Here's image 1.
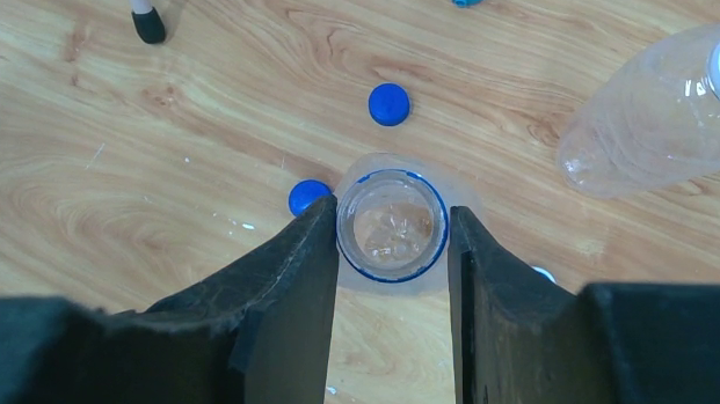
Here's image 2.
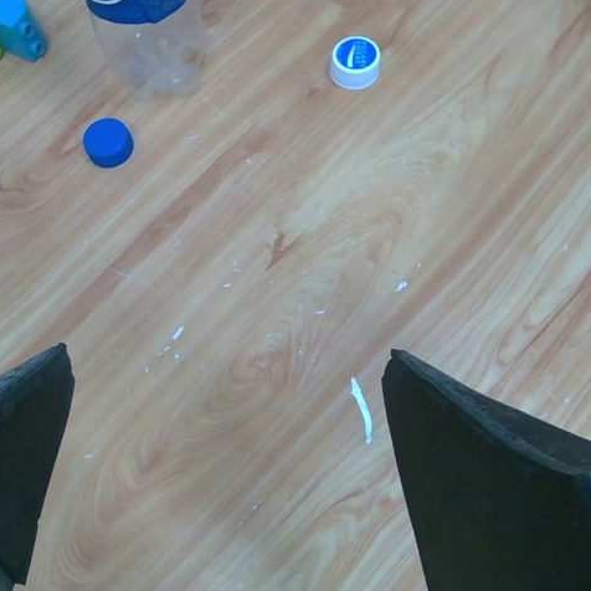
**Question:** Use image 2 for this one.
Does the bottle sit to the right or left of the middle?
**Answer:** left

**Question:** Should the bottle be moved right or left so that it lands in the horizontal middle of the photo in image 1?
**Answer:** left

